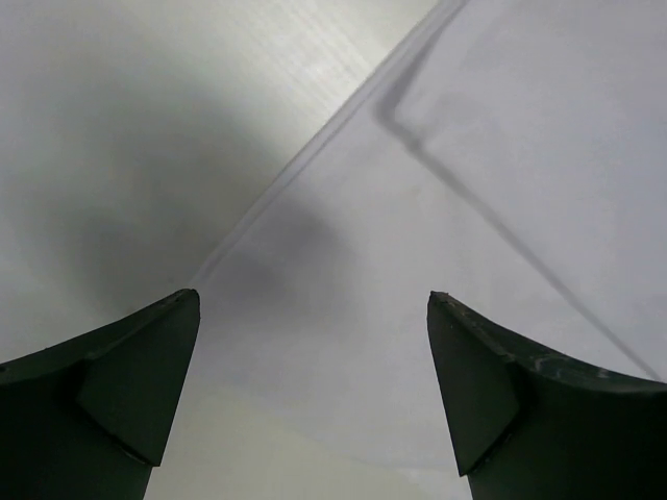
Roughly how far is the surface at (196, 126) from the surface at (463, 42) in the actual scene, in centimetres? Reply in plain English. roughly 13.3 cm
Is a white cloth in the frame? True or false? true
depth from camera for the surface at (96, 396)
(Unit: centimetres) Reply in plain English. It's 8.6 cm away.
